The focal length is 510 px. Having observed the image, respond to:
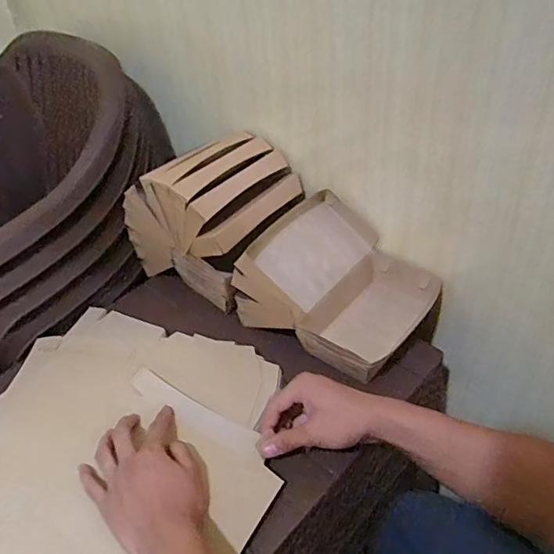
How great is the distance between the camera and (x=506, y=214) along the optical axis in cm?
57.9

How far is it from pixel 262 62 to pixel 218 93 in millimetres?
130

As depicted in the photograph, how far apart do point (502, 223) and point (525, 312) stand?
11.6cm

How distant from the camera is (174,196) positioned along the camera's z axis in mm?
665

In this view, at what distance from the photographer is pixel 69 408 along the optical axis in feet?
2.026

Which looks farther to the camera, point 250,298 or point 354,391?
point 250,298

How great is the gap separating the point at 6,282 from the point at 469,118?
65.0 centimetres

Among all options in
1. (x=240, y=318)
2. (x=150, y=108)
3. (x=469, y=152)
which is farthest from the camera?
(x=150, y=108)

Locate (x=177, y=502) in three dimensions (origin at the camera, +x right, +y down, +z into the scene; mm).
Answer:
(-93, 210, 471)

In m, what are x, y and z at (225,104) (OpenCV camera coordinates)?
(-0.083, -0.279, 0.819)

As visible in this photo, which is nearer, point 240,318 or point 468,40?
point 468,40

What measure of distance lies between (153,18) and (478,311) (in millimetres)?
683

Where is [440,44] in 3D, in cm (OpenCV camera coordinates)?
(17.0, -24.1, 52.7)

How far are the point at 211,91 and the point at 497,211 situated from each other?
496 mm

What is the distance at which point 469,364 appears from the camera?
0.692 m

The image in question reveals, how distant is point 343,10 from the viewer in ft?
1.947

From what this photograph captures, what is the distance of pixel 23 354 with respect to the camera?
73.7cm

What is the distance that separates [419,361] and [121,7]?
2.467 feet

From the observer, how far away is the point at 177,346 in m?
0.685

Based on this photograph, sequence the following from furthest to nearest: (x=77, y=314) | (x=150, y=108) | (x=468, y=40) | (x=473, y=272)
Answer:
(x=150, y=108) > (x=77, y=314) > (x=473, y=272) > (x=468, y=40)

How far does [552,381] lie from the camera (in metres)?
0.617

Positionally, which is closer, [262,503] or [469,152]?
[262,503]

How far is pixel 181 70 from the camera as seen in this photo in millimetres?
863
